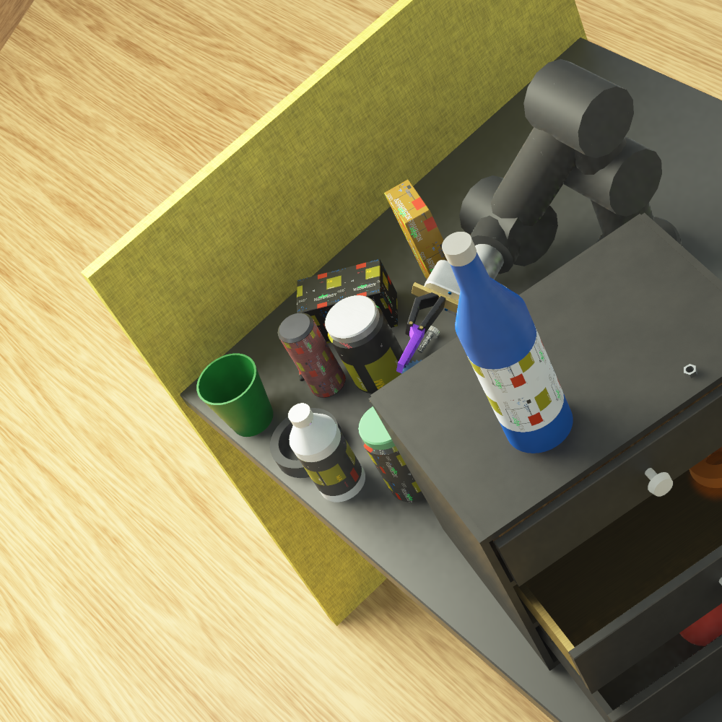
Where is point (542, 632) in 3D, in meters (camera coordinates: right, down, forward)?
(0.209, 0.313, 1.879)

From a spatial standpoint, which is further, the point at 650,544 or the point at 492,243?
the point at 492,243

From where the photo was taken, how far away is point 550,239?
2.25 m

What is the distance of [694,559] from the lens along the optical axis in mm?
1824

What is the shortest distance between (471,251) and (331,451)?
0.61 m

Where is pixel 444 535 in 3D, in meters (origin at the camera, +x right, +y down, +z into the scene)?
(0.107, 0.224, 2.095)

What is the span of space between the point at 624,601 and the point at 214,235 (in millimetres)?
843

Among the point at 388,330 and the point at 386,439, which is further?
the point at 388,330

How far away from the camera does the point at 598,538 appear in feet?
6.18

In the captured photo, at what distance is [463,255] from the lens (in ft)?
5.13

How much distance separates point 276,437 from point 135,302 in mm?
276

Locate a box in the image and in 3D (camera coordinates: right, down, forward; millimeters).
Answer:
(416, 225), at (76, -185, 2225)

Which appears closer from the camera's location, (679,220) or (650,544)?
(650,544)

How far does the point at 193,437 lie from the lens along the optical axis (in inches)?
130.93

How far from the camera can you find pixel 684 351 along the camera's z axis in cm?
177.8

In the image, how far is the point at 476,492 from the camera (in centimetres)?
175.9

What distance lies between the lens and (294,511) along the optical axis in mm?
2701

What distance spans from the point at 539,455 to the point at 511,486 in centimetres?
4.7
